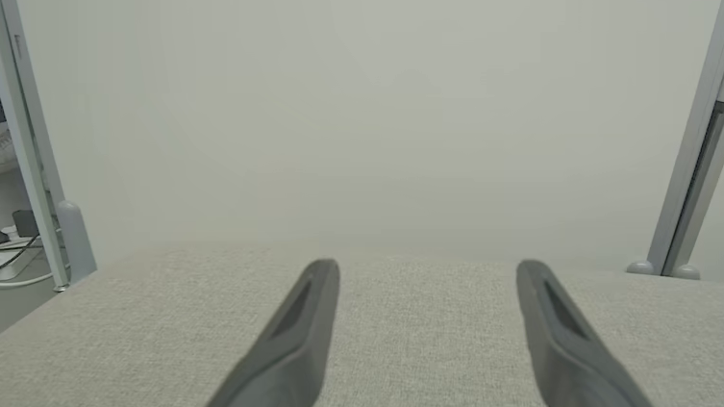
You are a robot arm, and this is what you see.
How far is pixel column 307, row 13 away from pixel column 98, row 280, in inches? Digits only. 16.7
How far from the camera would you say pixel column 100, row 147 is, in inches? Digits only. 33.3
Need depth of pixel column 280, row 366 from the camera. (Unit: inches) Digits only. 3.0
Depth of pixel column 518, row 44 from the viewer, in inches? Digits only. 24.1
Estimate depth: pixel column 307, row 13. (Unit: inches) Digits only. 26.5
